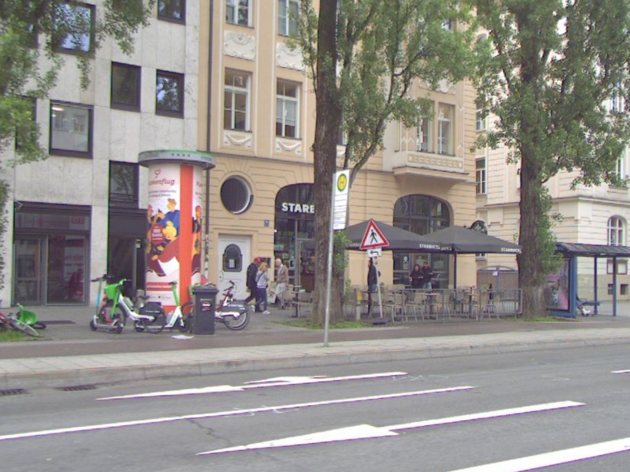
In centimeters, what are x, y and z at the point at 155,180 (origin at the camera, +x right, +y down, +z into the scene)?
(-393, -131, 1647)

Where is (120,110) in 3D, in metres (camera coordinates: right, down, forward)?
(-6.82, -4.20, 23.38)

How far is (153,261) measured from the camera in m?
16.4

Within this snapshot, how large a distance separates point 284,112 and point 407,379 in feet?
65.3

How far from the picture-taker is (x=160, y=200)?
16.4 m

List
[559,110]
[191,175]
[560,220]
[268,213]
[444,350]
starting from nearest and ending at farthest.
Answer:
[444,350], [191,175], [559,110], [268,213], [560,220]

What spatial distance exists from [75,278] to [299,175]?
9.56m

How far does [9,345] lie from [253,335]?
480 cm

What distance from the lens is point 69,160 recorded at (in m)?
22.3

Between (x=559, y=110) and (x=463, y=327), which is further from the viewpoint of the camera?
(x=559, y=110)

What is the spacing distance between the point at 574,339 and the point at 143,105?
16.0 meters

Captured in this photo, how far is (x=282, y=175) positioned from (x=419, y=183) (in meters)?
7.24

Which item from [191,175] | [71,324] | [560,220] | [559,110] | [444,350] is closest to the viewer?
[444,350]

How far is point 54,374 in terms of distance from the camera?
9.18 meters

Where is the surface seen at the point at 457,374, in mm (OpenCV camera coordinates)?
(2022, 1922, 9801)

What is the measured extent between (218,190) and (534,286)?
13.7 metres

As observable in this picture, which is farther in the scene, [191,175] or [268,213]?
[268,213]

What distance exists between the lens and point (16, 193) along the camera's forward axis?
21.3 meters

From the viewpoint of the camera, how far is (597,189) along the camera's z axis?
38.6 m

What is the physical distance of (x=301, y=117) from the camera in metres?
27.7

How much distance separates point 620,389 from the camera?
868 cm

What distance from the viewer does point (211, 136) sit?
83.2ft
